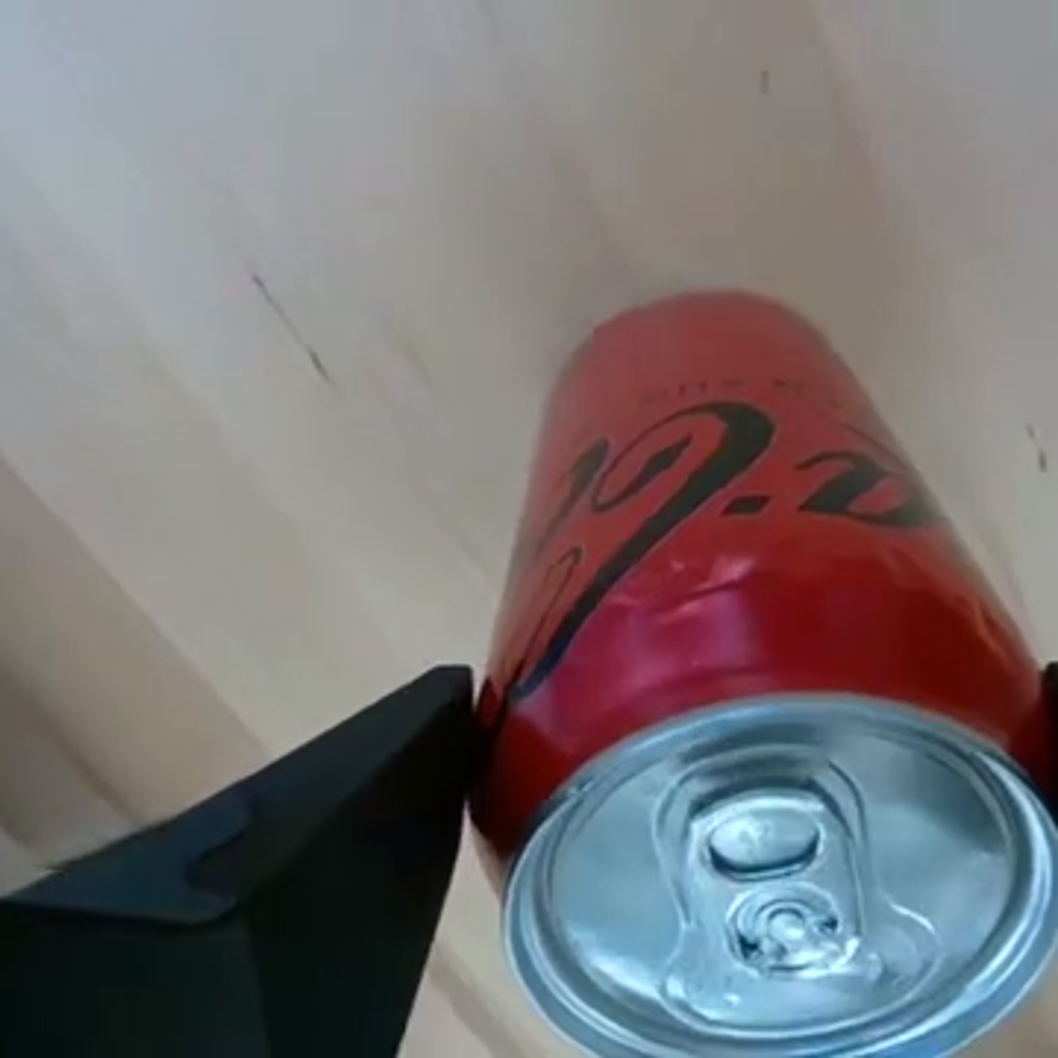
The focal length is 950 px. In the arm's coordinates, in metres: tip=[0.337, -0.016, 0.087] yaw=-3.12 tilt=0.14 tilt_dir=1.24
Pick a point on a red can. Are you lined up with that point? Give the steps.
Red can: at (745, 633)
Spot straight below the gripper: (737, 703)
Error right in the image ≈ -0.001 m
Error up in the image ≈ 0.021 m
Image right, in the arm's axes = (cos(yaw), sin(yaw)) = (cos(-3.12), sin(-3.12)) = (-1.000, -0.022)
Image up, in the arm's axes = (-sin(yaw), cos(yaw)) = (0.022, -1.000)
Move = error right * image right + error up * image up = -0.001 * (-1.000, -0.022) + 0.021 * (0.022, -1.000) = (0.001, -0.021) m
Goal = tip + move = (0.337, -0.016) + (0.001, -0.021) = (0.338, -0.037) m
Distance to move = sqrt(0.001^2 + (-0.021)^2) = 0.021 m
Lined up (within 0.02 m)? 0.021 >= 0.02, so no
